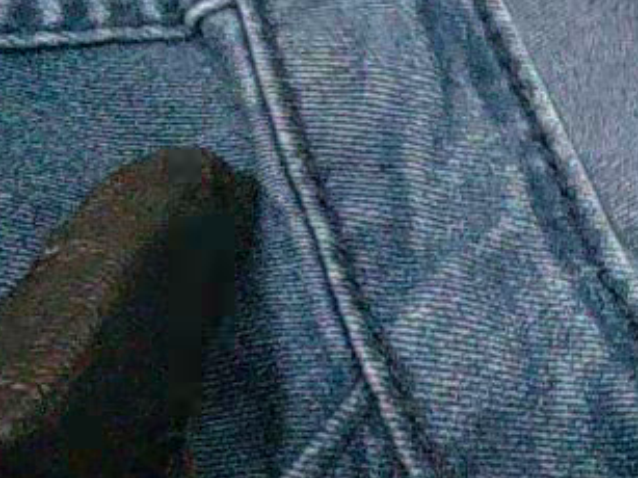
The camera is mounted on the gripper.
Kindly provide the distance between point (x=530, y=50) and point (x=138, y=264).
(1) 40mm
(2) 62mm
Answer: 2
is point (x=221, y=146) nearer to camera compared to point (x=138, y=264)
(1) No
(2) Yes
Answer: 1
At what distance from the camera does point (x=530, y=50) appear?
(1) 373mm
(2) 202mm
(3) 59mm
(4) 109mm
Answer: 4
